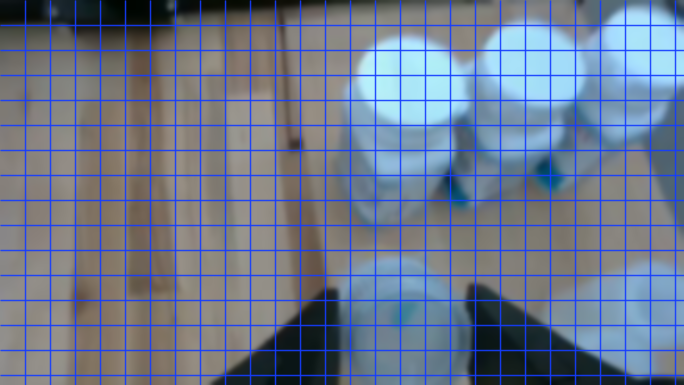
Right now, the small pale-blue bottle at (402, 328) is 11 mm from the gripper tips.
